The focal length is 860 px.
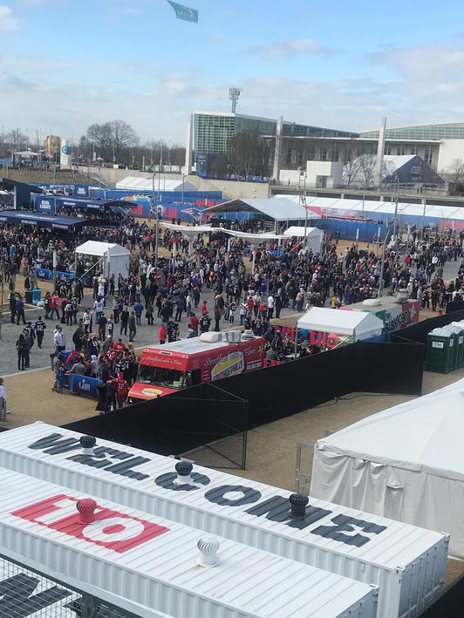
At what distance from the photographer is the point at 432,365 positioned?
106 feet

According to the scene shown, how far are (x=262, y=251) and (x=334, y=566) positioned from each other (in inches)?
1877

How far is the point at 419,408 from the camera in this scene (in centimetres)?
1764

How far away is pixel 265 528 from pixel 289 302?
104 feet

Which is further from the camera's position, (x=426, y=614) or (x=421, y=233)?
(x=421, y=233)

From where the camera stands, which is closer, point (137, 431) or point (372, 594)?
point (372, 594)

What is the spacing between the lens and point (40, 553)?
10781mm

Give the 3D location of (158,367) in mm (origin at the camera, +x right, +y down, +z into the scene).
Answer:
(-2028, 1614, 23599)

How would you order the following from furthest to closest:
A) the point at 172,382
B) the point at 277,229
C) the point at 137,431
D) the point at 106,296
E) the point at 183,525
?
the point at 277,229, the point at 106,296, the point at 172,382, the point at 137,431, the point at 183,525

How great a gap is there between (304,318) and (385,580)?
20549mm

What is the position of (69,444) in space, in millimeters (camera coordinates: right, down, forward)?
(-2999, 2494, 15634)

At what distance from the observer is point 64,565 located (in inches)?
416

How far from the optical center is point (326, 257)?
183ft

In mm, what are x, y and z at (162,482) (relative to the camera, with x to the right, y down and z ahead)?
(-1136, 2851, 13959)

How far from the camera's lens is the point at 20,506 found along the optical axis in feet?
38.6

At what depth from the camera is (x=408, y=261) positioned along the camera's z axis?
56279 millimetres

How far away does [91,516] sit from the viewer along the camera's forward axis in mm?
11340

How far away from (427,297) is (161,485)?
111ft

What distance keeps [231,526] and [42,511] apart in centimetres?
275

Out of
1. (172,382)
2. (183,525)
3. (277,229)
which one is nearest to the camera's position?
(183,525)

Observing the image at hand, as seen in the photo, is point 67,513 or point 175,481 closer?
point 67,513

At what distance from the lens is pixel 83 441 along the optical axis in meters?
15.1

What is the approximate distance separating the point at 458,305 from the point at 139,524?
2961cm
